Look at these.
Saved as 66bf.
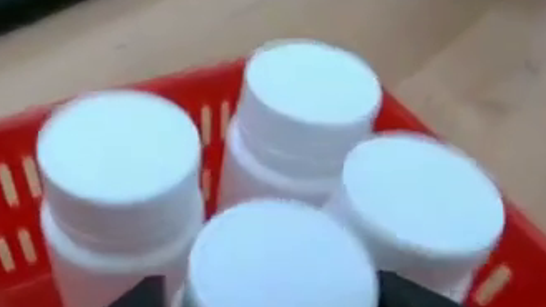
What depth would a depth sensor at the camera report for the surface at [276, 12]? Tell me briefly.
Around 311 mm.
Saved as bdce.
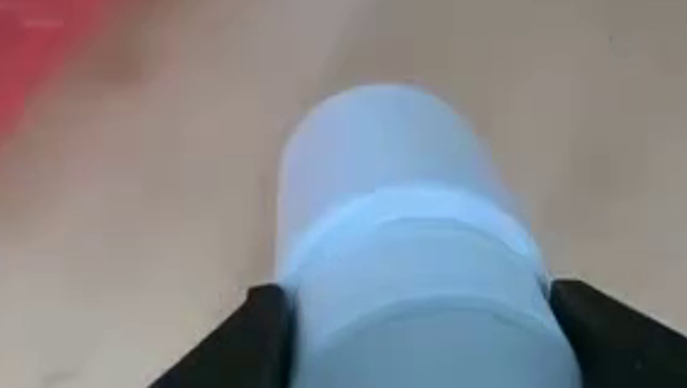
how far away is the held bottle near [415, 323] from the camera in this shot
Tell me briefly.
Somewhere near 87 mm.
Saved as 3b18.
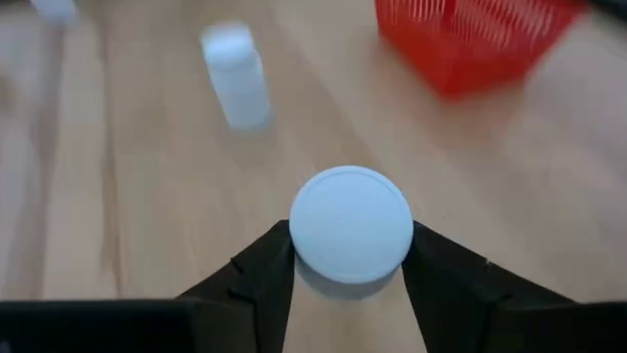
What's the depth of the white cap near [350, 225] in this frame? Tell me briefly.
Its depth is about 91 mm.
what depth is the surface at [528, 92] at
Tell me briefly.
284 mm or so.
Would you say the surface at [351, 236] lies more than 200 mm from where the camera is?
No.
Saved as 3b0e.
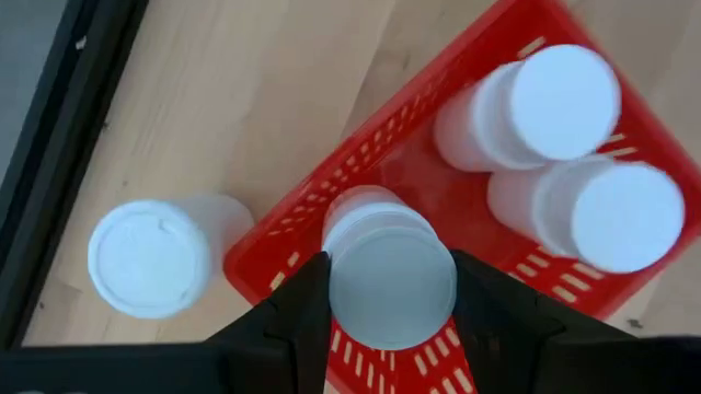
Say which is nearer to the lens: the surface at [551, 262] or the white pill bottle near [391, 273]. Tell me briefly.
Looks like the white pill bottle near [391, 273].
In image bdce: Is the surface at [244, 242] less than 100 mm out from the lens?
No.
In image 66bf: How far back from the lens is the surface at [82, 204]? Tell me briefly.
About 103 mm.
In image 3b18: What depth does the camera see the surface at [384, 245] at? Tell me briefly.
I'd estimate 89 mm.
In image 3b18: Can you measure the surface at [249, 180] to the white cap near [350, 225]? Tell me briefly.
About 164 mm, straight-line.
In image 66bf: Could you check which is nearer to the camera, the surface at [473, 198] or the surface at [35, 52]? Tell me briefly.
Looks like the surface at [473, 198].
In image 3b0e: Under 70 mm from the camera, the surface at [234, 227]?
No.
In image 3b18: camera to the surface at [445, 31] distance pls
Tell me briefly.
Roughly 348 mm from the viewpoint.
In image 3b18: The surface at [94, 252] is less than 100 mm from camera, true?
No.
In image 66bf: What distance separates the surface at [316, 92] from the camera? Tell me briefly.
It's about 134 mm away.
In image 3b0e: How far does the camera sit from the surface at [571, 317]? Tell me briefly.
Its depth is about 64 mm.
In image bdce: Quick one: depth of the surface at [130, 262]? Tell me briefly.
About 221 mm from the camera.
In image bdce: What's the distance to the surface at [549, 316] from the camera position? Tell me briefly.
Its depth is about 90 mm.
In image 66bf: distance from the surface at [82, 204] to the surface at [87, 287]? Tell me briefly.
24 mm
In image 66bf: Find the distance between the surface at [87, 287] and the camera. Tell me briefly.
About 115 mm.
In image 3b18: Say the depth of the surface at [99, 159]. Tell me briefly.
266 mm or so.
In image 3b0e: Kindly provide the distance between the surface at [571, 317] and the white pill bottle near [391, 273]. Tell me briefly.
It's about 39 mm.
